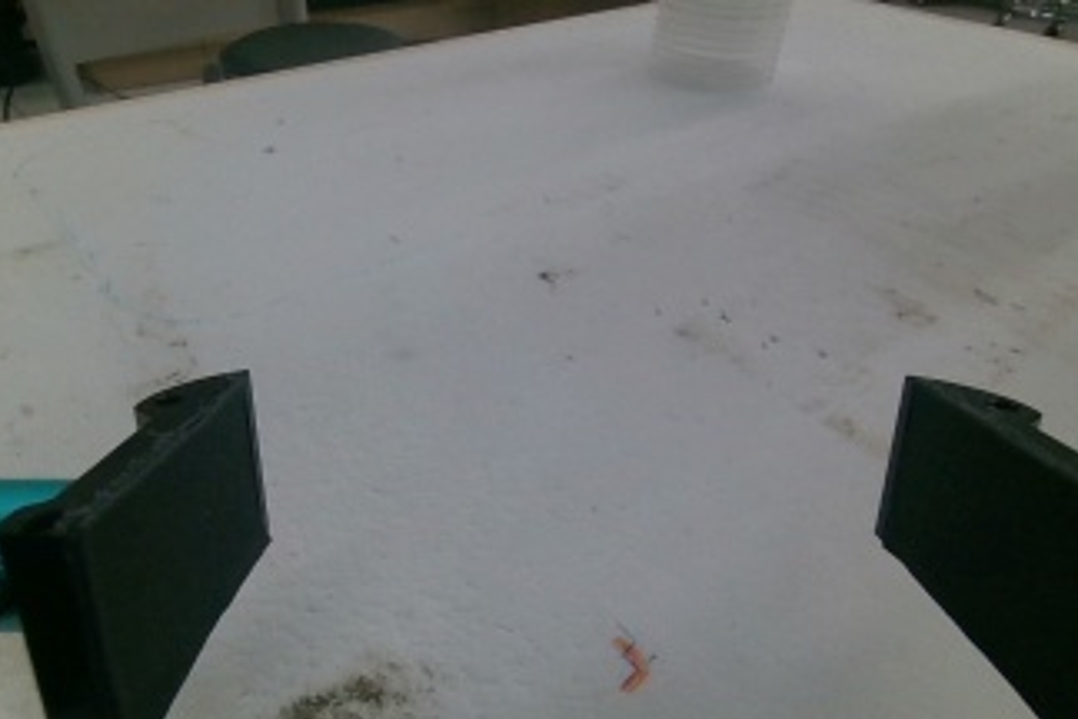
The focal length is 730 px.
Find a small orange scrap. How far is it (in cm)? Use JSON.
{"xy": [627, 644], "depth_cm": 13.8}
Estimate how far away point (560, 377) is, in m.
0.200
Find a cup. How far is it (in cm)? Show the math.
Position in the image: (720, 38)
Edge pixels: (653, 44), (780, 44)
Size in pixels = 780 - 653 = 127 px
Real size: about 6.7 cm
Distance = focal length * real size / size in pixels = 730 * 6.7 / 127 = 38.5 cm
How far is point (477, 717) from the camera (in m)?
0.126
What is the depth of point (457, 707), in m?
0.127
